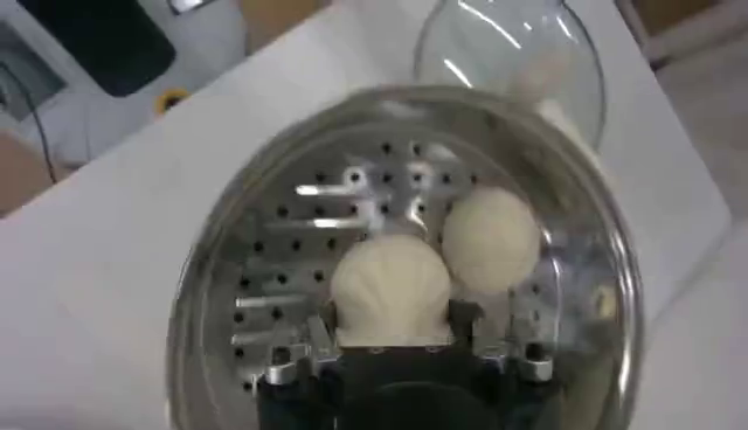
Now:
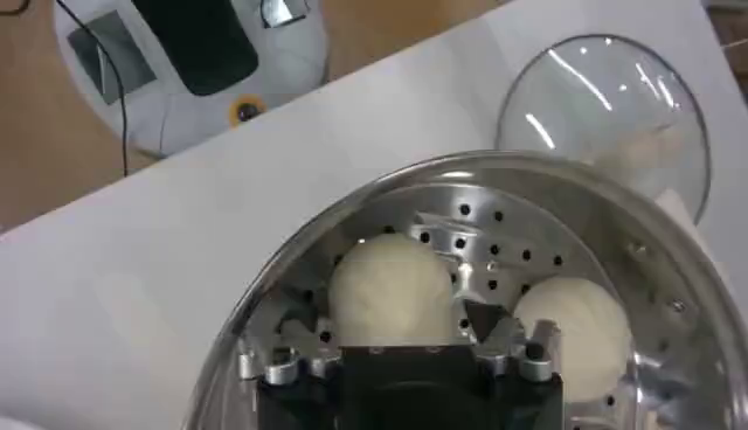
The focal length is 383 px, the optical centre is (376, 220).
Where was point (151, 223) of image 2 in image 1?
[98, 221]
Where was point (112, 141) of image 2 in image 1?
[32, 158]
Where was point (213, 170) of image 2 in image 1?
[149, 159]
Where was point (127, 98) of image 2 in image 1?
[40, 111]
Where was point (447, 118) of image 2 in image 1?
[366, 75]
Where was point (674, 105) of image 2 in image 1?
[570, 36]
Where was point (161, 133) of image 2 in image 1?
[87, 144]
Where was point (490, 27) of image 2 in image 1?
out of view
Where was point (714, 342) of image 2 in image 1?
[597, 217]
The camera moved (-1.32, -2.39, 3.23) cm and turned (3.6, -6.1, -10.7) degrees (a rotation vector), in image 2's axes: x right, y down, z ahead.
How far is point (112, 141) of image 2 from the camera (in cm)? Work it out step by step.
Same point in image 1: (32, 158)
Lens distortion: small
Without the rotation = (32, 158) rotated by (-3.6, 6.1, 10.7) degrees = (116, 133)
Parallax in y = 133 - 141 = -8 px, too small to triangulate
Depth by eye ~ 100.7 cm
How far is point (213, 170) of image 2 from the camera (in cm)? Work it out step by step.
Same point in image 1: (149, 159)
Lens distortion: small
Without the rotation = (149, 159) rotated by (-3.6, 6.1, 10.7) degrees = (215, 151)
Parallax in y = 151 - 170 = -19 px
Pixels from centre = 151 - 220 = -69 px
Depth = (focal length * move down - pixels from centre * move ahead) / parallax = (383 * (-2.39) - (-69) * 3.23) / (-19) = (-915.37 - (-222.87)) / (-19) = -692.5 / (-19) = 36.4 cm
